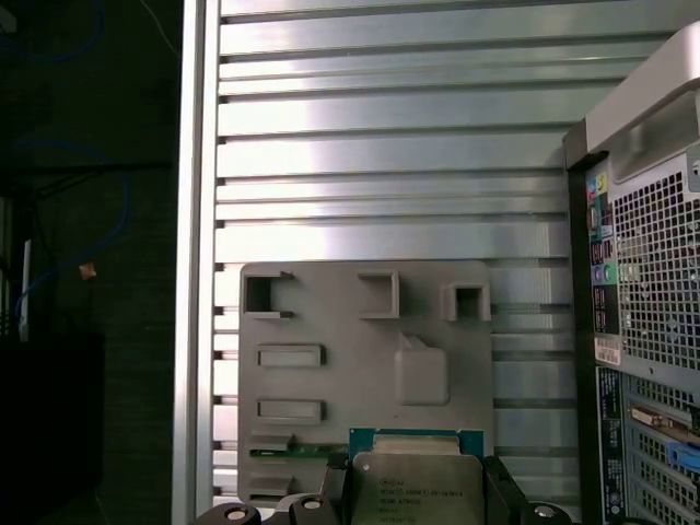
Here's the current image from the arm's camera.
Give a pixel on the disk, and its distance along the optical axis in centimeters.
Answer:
I can't see the disk here.
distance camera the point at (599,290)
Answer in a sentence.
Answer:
That's 33.6 cm.
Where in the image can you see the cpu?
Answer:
(417,498)
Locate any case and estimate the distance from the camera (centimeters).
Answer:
(651,284), 27.0 cm
